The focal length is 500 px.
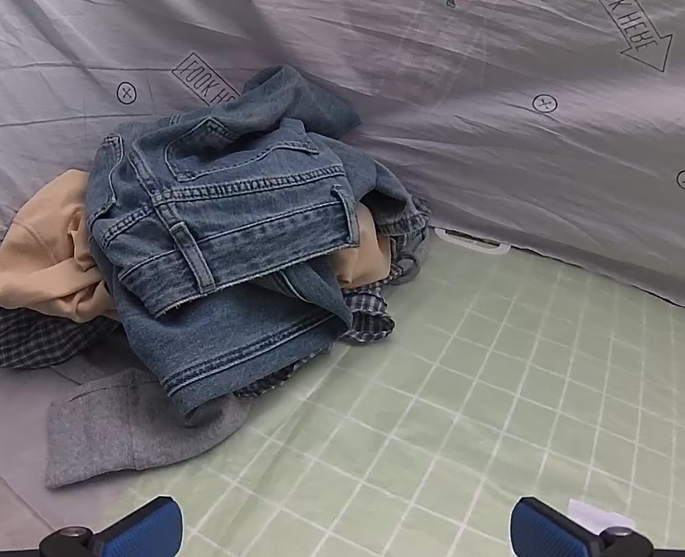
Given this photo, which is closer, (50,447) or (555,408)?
(50,447)

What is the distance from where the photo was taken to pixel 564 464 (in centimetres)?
32.9

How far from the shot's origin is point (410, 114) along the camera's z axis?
0.605 m

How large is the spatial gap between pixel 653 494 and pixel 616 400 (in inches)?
3.94

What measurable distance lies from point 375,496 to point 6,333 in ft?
1.170

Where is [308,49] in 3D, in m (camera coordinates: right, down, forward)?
(-0.040, -0.280, 0.561)

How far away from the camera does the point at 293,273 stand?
1.265 ft

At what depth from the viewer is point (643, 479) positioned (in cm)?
31.3

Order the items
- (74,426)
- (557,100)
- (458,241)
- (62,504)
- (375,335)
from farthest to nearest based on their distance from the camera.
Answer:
(458,241), (557,100), (375,335), (74,426), (62,504)

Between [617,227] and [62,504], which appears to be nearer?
[62,504]

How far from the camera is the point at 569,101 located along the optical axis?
0.509 metres

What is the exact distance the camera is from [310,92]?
0.528 meters

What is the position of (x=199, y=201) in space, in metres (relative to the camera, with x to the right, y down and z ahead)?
(-0.105, -0.060, 0.360)

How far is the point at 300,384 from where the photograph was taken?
395 millimetres

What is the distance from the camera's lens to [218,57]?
0.557 meters

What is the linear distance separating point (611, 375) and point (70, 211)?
20.50 inches

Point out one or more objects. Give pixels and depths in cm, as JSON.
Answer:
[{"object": "checked shirt", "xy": [19, 341], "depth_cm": 39.1}, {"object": "grey printed sheet", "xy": [480, 64], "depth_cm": 53.4}, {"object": "tan garment", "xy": [39, 258], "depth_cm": 39.4}, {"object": "green grid mat", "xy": [448, 404], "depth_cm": 38.0}]

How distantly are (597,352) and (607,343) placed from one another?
25mm
